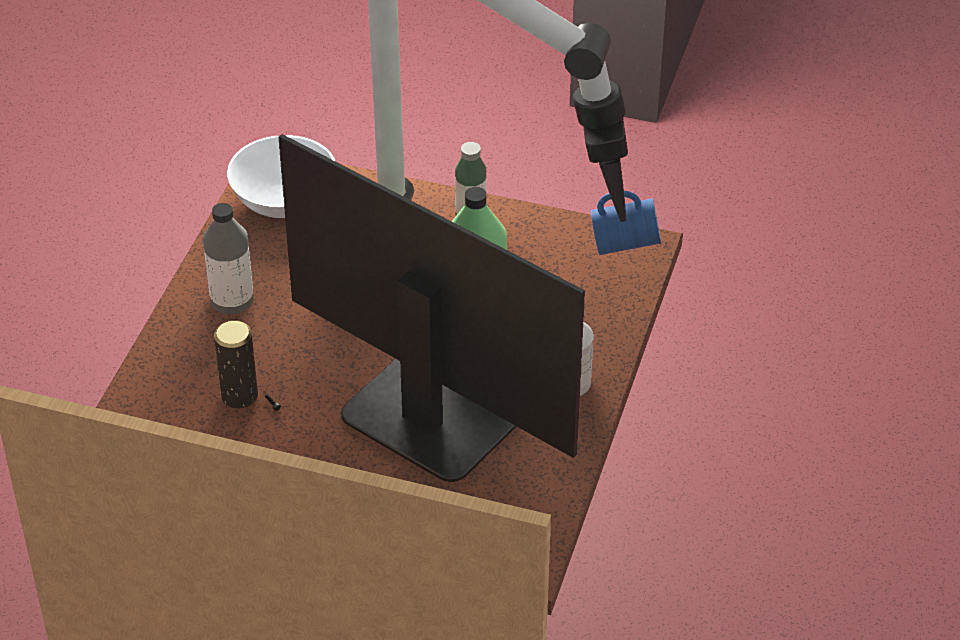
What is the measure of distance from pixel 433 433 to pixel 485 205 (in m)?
0.339

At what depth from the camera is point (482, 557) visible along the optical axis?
272.2 centimetres

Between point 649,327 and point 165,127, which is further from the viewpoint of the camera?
point 165,127

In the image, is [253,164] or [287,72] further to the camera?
[287,72]

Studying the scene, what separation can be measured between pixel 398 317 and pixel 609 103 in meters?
0.420

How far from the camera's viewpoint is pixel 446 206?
3.437m

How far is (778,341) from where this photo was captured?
13.563 ft

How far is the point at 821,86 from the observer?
468.7cm

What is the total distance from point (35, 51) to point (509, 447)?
2130 mm

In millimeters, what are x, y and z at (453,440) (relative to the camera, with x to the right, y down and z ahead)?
(-38, 171, 3068)

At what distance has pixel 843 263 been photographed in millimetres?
4289

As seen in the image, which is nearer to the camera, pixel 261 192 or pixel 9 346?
pixel 261 192

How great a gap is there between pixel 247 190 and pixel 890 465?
1297mm

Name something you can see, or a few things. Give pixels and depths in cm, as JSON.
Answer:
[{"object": "mug", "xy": [628, 230], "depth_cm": 316.7}, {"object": "can", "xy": [236, 364], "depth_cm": 305.5}]

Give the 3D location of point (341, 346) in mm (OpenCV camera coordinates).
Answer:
(-206, 39, 3215)

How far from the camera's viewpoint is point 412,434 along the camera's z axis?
3076 mm

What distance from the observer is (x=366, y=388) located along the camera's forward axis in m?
3.140

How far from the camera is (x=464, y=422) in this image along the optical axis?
10.146 feet
